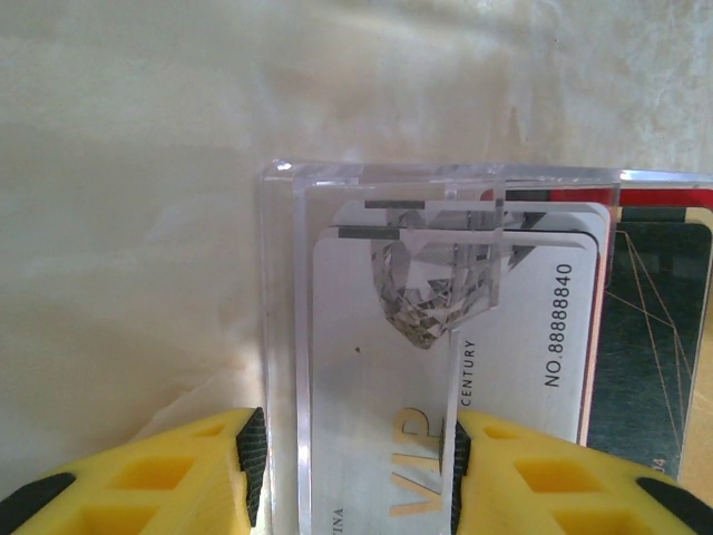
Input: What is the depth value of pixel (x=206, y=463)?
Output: 67 millimeters.
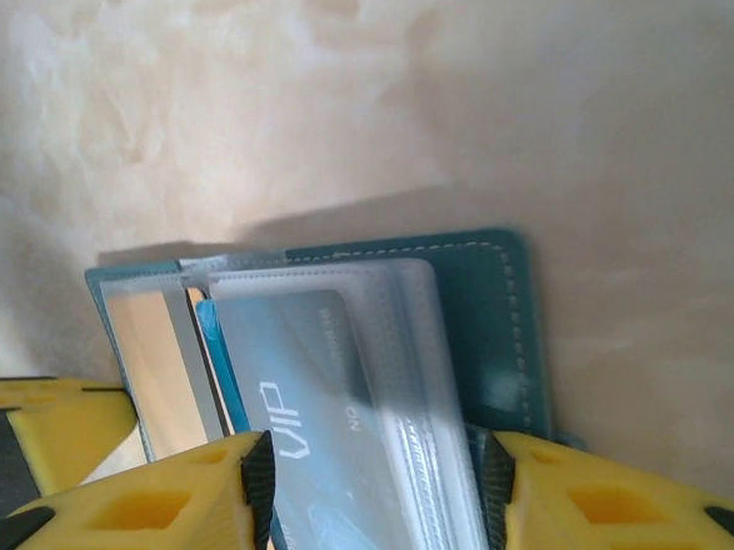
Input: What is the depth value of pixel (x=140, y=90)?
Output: 142 millimeters.
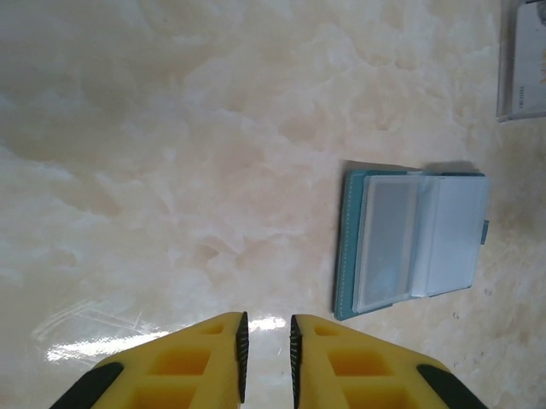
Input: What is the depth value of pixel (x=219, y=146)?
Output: 177 millimeters.
